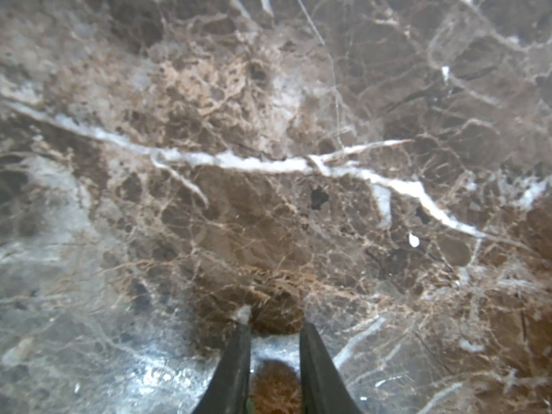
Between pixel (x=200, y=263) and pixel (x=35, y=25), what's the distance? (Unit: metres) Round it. Around 0.10 metres
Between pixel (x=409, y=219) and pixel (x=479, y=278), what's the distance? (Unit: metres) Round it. Around 0.05 metres
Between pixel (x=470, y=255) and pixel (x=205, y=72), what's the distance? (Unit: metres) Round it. Around 0.14 metres
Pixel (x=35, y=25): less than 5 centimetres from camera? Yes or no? No
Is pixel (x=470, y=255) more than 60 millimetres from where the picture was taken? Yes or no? Yes
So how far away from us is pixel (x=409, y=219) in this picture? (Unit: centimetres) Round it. Around 11 centimetres
